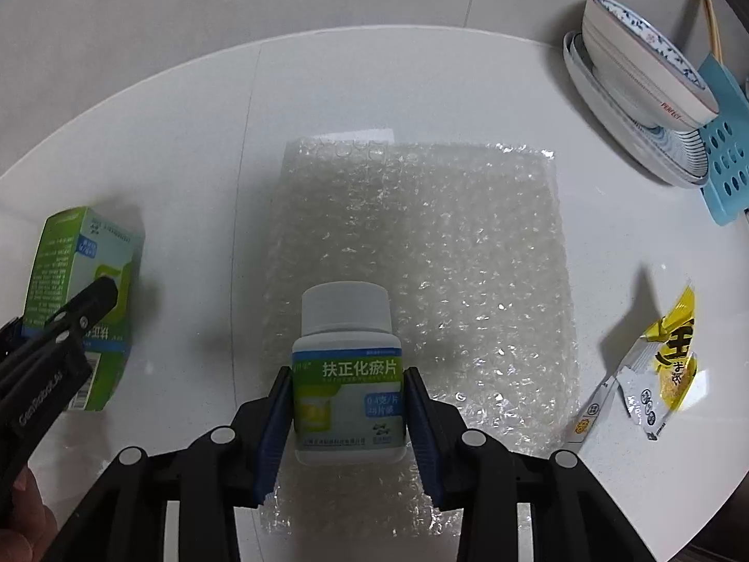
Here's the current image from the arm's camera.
**Question:** Give me the width of the white pill bottle, please. Use mm.
**Answer:** 37

**Question:** How long is the white pill bottle, as best you can tell in mm?
**Answer:** 64

**Question:** Of the bubble wrap and the white pill bottle, which sits deeper in the scene?
**Answer:** bubble wrap

